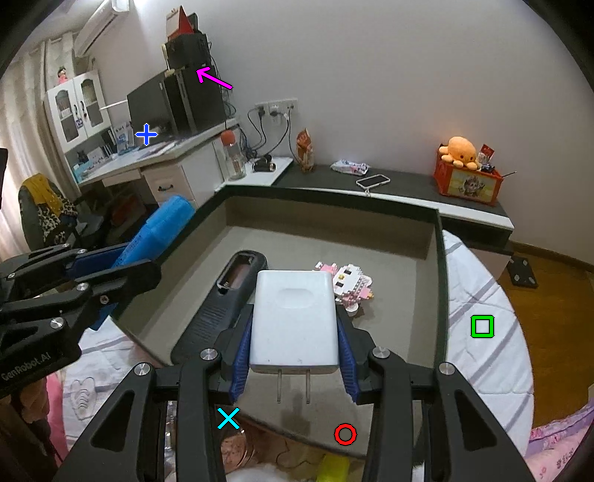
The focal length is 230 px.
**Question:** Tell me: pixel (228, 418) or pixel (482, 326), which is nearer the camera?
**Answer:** pixel (228, 418)

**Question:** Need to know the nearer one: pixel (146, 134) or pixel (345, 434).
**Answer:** pixel (345, 434)

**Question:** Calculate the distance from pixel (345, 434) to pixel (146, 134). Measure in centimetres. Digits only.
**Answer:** 197.2

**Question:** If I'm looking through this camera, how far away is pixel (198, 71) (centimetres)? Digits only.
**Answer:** 79.3

